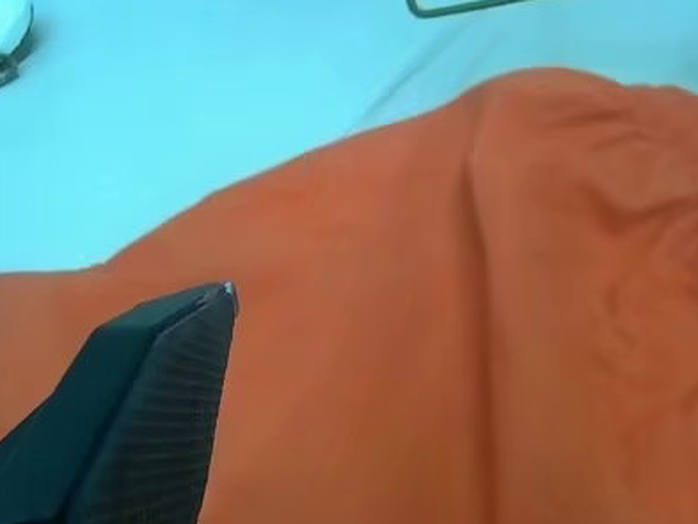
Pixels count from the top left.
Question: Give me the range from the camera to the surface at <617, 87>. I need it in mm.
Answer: Around 299 millimeters.

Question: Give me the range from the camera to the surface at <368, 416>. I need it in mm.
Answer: Around 229 millimeters.

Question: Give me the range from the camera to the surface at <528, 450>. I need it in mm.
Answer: Around 212 millimeters.

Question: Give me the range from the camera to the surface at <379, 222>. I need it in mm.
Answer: Around 289 millimeters.

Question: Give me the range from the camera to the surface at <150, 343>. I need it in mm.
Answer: Around 79 millimeters.

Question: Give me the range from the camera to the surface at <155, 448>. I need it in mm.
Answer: Around 77 millimeters.

